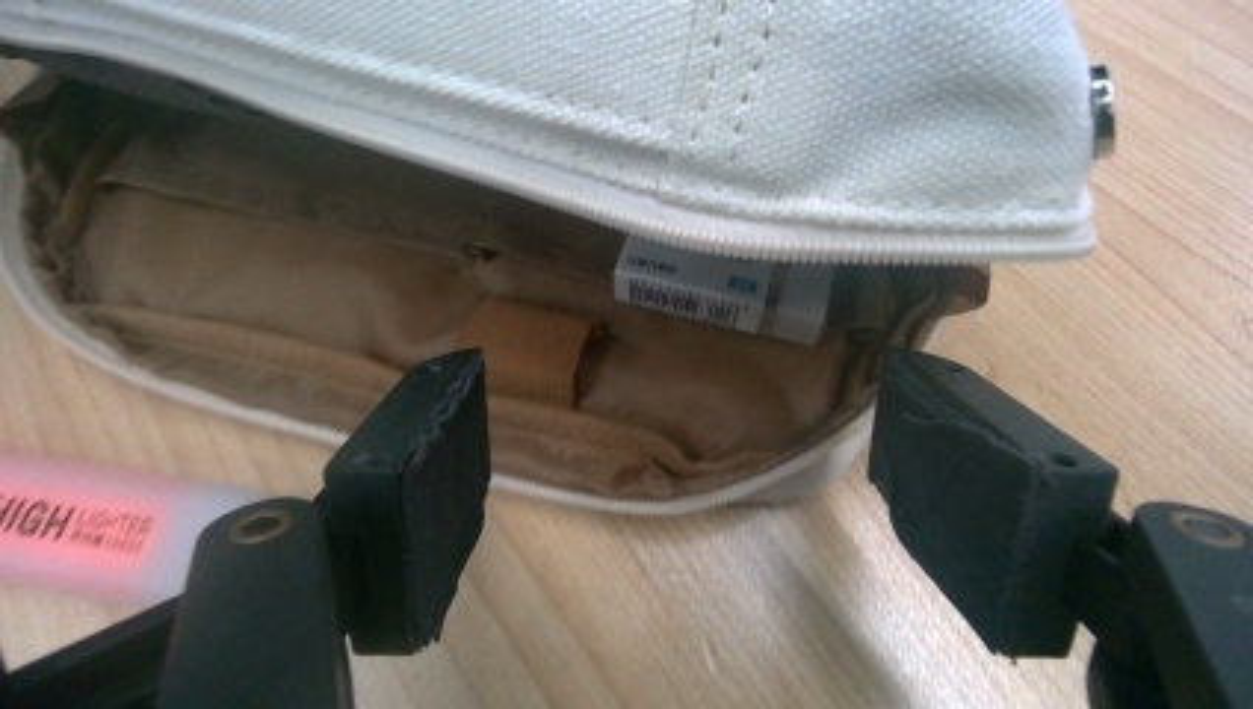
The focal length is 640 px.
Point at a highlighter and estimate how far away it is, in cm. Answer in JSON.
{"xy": [72, 533], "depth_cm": 12.6}
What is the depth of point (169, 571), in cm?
12.3
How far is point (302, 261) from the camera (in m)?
0.155
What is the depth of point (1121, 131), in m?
0.165
